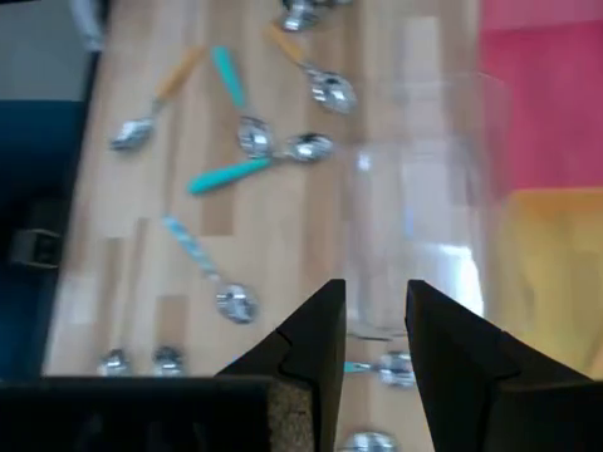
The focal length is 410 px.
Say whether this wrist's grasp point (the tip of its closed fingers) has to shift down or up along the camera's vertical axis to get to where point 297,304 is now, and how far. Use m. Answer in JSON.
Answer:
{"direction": "down", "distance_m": 0.072}

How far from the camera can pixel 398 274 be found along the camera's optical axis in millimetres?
459

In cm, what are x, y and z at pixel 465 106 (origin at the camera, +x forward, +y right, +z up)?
(49.0, 20.4, 14.9)

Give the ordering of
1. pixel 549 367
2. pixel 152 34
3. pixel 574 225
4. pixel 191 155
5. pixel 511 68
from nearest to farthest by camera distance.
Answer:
pixel 549 367 → pixel 574 225 → pixel 511 68 → pixel 191 155 → pixel 152 34

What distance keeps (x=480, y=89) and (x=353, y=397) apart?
0.397 meters

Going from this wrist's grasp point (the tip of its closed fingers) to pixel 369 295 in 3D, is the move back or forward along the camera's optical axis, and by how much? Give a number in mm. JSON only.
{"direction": "forward", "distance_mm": 353}

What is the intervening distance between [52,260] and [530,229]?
579 mm

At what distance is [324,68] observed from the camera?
1.798 ft

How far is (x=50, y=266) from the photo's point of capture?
535mm

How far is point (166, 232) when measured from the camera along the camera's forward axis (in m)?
0.539

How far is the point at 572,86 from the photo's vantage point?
46.2cm

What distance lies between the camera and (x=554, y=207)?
0.418 metres

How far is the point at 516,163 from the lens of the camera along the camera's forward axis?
1.499 ft

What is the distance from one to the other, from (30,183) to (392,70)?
631mm

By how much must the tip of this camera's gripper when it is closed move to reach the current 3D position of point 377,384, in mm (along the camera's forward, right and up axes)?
(328, 63, -153)

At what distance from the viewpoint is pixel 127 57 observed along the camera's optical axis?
24.71 inches

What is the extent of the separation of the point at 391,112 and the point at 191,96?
10.98 inches

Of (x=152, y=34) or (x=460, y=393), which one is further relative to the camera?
(x=152, y=34)

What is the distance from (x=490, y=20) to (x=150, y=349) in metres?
0.586

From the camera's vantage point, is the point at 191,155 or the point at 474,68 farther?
the point at 191,155

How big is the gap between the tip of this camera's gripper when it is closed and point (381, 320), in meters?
0.361

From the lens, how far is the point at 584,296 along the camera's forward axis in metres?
0.406

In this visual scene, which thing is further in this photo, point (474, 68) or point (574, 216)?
point (474, 68)

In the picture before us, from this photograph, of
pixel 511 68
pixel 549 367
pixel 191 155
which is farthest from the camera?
pixel 191 155

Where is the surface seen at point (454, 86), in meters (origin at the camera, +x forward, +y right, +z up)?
(0.500, 0.193, 0.177)

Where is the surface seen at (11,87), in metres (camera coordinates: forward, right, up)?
(1.602, -1.067, 0.514)

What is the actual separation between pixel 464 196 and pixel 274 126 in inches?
10.15
